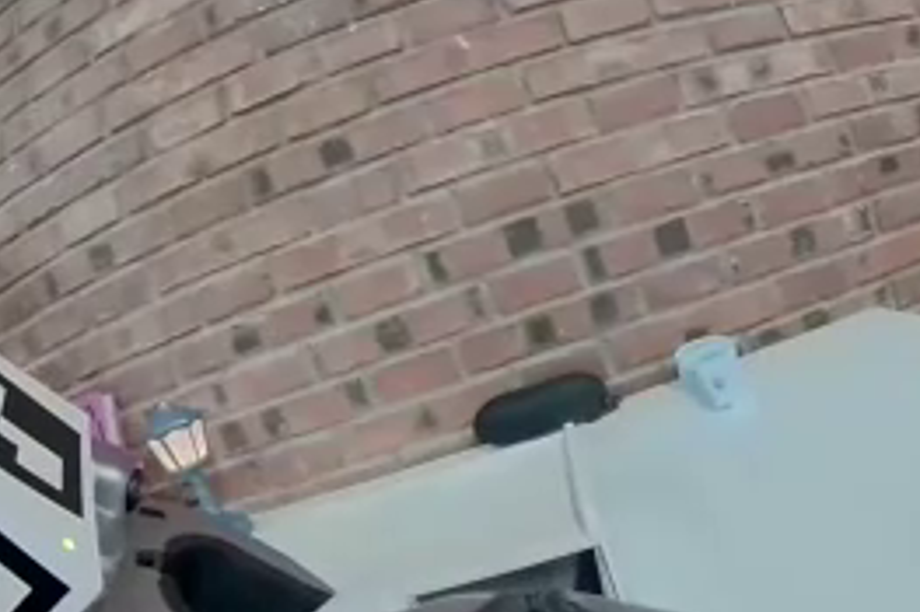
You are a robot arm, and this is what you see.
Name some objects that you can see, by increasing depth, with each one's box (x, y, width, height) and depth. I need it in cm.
small lantern: [147, 406, 105, 126]; 54.4 cm
light blue mug: [675, 336, 77, 77]; 55.1 cm

